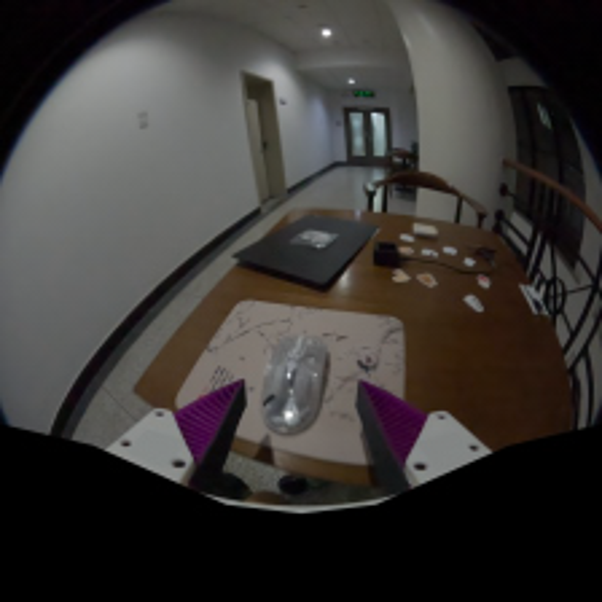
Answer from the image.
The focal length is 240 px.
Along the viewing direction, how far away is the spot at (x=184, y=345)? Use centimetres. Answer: The depth is 32.4 cm.
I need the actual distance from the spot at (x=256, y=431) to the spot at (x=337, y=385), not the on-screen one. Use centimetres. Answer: Estimated: 10.4 cm.
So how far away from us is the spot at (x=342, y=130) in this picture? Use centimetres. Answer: 543.9 cm or so.
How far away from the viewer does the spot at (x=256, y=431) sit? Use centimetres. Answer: I'd estimate 21.7 cm.
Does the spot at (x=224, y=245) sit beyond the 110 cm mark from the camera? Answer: Yes
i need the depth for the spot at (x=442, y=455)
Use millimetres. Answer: 60 mm from the camera.
